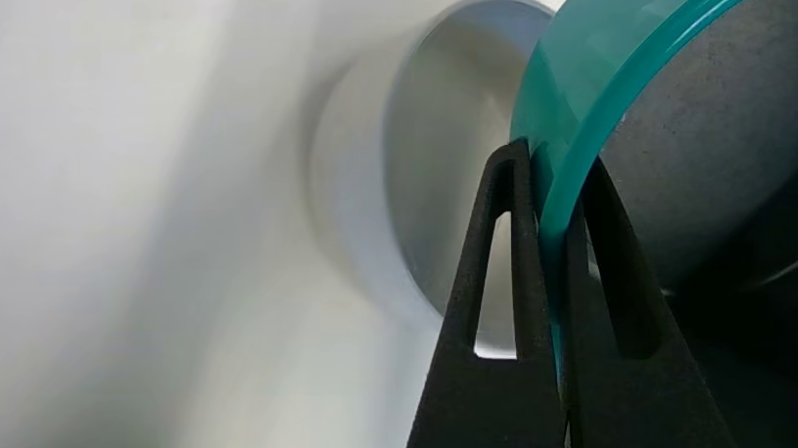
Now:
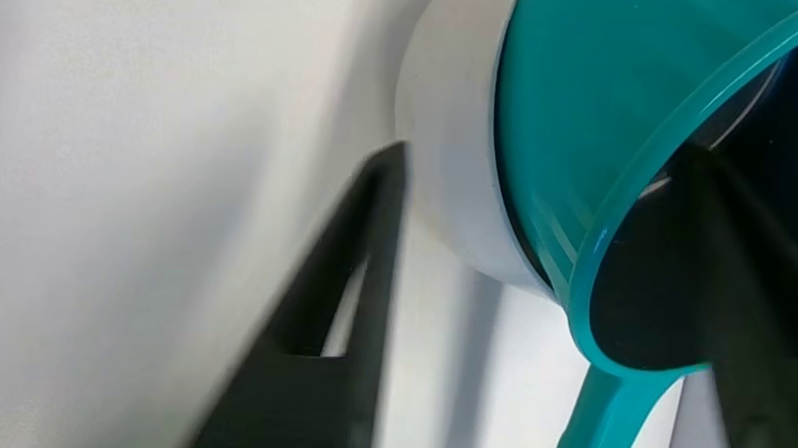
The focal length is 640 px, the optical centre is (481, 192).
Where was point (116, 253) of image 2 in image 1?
[41, 307]
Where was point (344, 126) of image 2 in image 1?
[268, 194]
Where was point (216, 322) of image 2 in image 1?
[138, 376]
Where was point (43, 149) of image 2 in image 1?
out of view
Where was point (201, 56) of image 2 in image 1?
[133, 129]
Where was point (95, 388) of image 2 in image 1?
[11, 440]
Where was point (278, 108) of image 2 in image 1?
[205, 176]
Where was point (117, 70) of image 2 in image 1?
[53, 140]
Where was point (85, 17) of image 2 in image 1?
[27, 93]
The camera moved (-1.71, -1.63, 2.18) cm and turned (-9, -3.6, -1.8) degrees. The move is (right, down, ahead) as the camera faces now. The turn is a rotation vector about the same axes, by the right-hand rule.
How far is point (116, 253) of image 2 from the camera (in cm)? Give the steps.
In image 1: (41, 307)
Lens distortion: small
Corrected for the turn = (41, 307) rotated by (9, 3.6, 1.8) degrees = (102, 190)
Shift in y = 190 - 253 = -63 px
Pixels from centre = 190 - 192 = -2 px
Depth = (focal length * move down - pixels from centre * move ahead) / shift = (640 * (-1.63) - (-2) * 2.18) / (-63) = (-1043.2 - (-4.36)) / (-63) = -1038.84 / (-63) = 16.5 cm
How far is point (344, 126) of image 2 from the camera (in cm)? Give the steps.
In image 1: (268, 194)
Lens distortion: small
Corrected for the turn = (268, 194) rotated by (9, 3.6, 1.8) degrees = (311, 88)
Shift in y = 88 - 126 = -38 px
Pixels from centre = 88 - 192 = -104 px
Depth = (focal length * move down - pixels from centre * move ahead) / shift = (640 * (-1.63) - (-104) * 2.18) / (-38) = (-1043.2 - (-226.72)) / (-38) = -816.48 / (-38) = 21.5 cm
